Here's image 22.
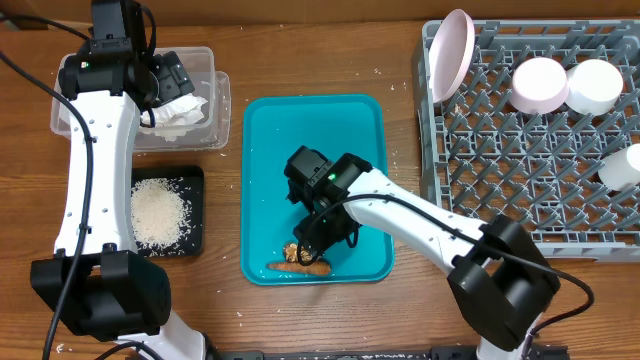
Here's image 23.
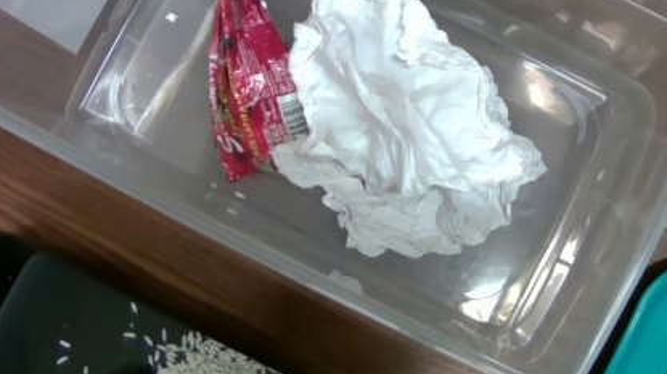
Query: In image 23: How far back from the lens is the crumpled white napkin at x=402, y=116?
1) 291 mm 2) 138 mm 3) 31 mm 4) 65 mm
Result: 1
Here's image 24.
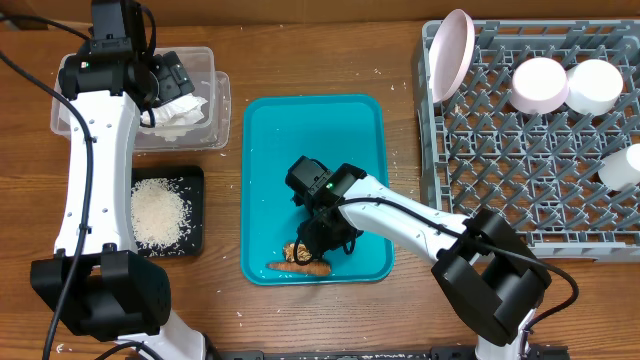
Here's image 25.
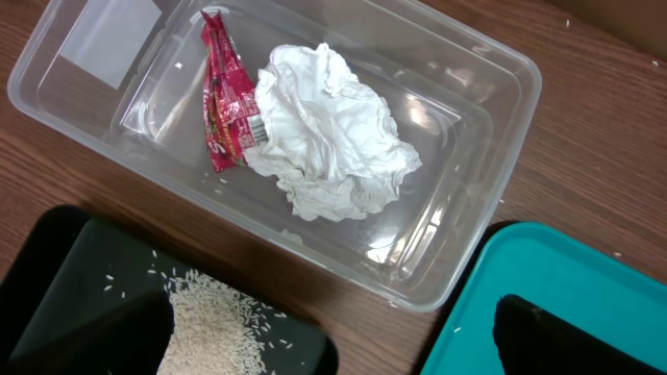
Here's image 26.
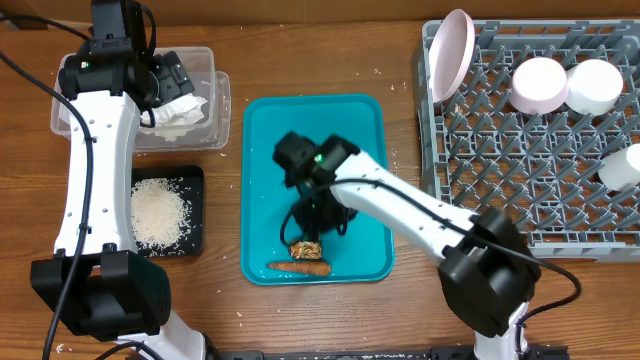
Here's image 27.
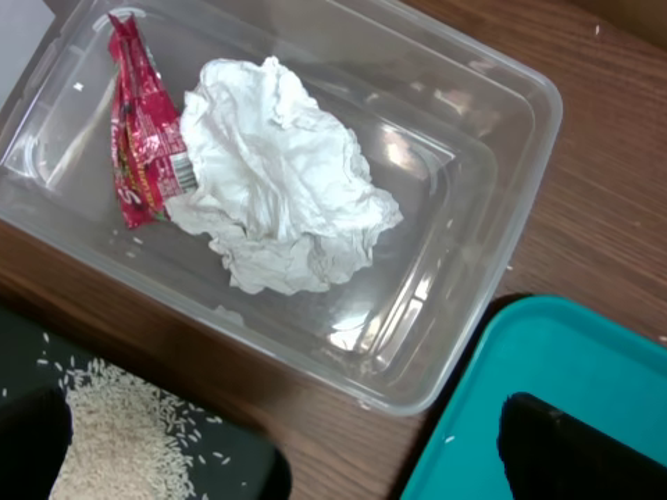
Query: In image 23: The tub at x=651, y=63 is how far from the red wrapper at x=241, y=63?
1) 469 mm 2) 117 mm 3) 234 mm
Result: 3
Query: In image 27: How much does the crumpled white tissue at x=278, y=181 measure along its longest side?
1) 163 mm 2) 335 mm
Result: 1
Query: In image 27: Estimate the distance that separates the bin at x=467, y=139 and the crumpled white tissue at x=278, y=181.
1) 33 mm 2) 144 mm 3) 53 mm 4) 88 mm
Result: 2
